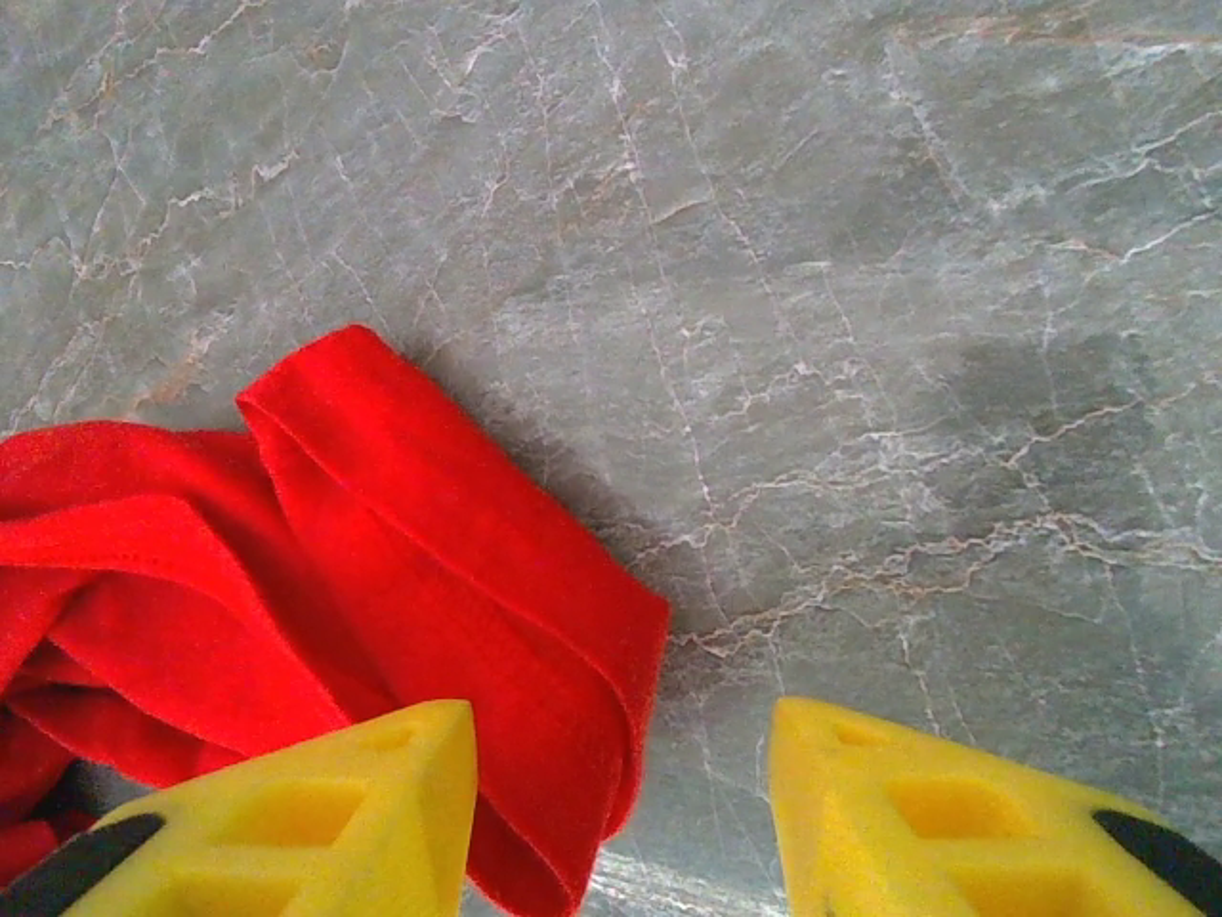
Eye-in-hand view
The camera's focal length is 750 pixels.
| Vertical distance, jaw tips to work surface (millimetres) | 40 |
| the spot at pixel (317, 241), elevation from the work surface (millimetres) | 0 |
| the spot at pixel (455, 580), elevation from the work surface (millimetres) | 22 |
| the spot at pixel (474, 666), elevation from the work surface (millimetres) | 26 |
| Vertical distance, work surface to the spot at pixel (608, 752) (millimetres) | 22 |
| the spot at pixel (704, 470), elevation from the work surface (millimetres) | 0 |
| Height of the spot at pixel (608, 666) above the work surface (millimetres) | 22 |
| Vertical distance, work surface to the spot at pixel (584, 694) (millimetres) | 21 |
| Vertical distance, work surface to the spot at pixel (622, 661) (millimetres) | 19 |
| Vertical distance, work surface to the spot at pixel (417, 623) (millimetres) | 25 |
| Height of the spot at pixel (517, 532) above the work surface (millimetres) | 17 |
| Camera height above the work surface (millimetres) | 122 |
